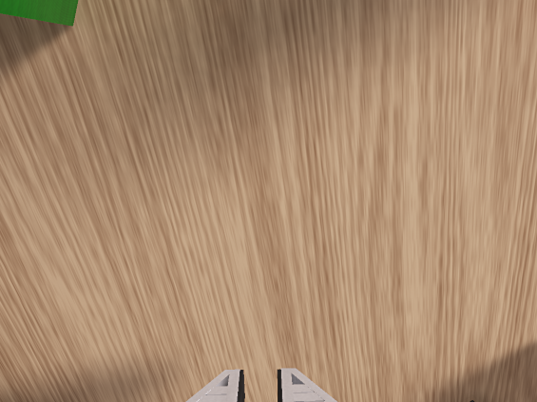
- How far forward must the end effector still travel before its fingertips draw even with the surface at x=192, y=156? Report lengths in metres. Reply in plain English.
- The gripper's remaining advance to be level with the surface at x=192, y=156 is 0.036 metres.
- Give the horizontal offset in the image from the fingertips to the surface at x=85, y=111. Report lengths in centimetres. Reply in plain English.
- With respect to the gripper tips, the lateral displacement of the surface at x=85, y=111 is 5.9 centimetres to the left.
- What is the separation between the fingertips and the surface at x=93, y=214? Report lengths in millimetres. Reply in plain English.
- The separation between the fingertips and the surface at x=93, y=214 measures 87 millimetres.
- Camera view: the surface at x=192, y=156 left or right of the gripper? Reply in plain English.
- Horizontally, the surface at x=192, y=156 is offset from the gripper to the left.
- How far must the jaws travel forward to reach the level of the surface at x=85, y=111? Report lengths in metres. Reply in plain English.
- The approach-axis offset between the TCP and the surface at x=85, y=111 is 0.035 metres.
